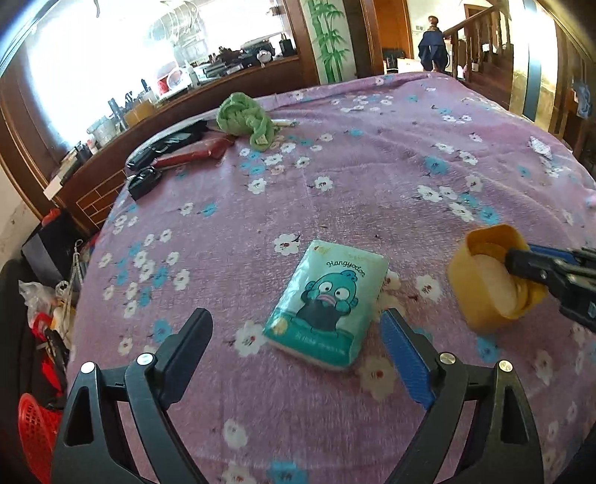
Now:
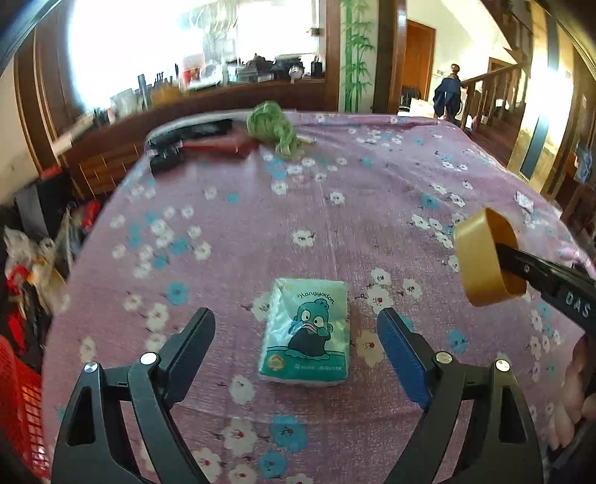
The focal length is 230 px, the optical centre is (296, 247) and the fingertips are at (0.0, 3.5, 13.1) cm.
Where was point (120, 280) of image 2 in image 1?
[112, 323]
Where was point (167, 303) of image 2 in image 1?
[154, 343]
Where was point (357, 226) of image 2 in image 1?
[351, 215]
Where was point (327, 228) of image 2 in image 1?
[315, 224]
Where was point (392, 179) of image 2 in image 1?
[387, 147]
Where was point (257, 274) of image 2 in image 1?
[238, 299]
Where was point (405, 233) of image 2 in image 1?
[412, 212]
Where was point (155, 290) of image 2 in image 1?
[142, 330]
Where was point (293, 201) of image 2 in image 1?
[273, 199]
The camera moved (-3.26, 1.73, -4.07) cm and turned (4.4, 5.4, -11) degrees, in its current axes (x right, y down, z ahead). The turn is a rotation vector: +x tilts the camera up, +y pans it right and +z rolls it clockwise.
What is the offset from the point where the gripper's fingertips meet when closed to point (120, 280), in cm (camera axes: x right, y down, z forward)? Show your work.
Match in image 1: (112, 323)
Lens distortion: too large to triangulate
Depth by eye ≈ 18.8 cm
Right of the camera ≈ -18.7 cm
Down from the camera ≈ 3.5 cm
Offset = (right, down, depth) − fingertips = (-18.7, 3.5, 18.8) − (0.0, 3.5, 13.1) = (-18.7, 0.0, 5.7) cm
Between the fingers? no
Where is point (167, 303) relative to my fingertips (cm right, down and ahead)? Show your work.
Match in image 1: (154, 343)
Lens distortion: too large to triangulate
Depth by eye ≈ 17.5 cm
Right of the camera ≈ -11.4 cm
Down from the camera ≈ 4.9 cm
Offset = (right, down, depth) − fingertips = (-11.4, 4.9, 17.5) − (0.0, 3.5, 13.1) = (-11.4, 1.4, 4.4) cm
Between the fingers? no
